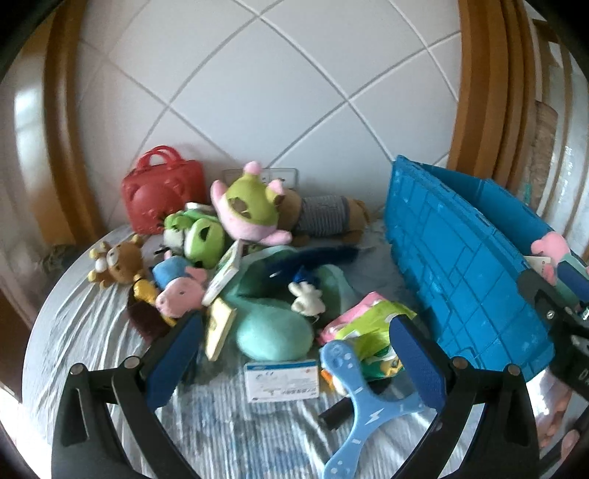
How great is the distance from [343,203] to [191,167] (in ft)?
1.581

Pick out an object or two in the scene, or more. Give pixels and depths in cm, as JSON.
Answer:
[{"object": "light-blue plastic boomerang", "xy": [363, 409], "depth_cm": 28.9}]

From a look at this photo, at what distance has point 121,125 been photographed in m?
0.553

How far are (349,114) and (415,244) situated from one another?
0.491 m

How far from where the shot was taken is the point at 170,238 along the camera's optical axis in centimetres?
56.2

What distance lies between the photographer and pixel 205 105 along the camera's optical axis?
0.584m

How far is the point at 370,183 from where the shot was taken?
80.3cm

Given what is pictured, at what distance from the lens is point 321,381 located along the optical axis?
1.145 feet

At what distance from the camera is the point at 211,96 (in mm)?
568

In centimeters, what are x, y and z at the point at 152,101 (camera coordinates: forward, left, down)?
(53.4, 47.7, -50.2)

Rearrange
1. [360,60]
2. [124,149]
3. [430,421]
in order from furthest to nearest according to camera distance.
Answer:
[124,149] > [360,60] > [430,421]

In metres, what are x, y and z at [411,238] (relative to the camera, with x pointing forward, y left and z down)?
(0.459, -0.263, -0.027)

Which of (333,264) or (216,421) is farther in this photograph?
(333,264)

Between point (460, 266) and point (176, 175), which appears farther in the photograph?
point (176, 175)

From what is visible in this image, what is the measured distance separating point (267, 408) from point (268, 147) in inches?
28.47

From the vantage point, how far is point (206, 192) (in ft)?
2.483

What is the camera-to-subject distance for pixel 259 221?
18.98 inches

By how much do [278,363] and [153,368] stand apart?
1.036 ft
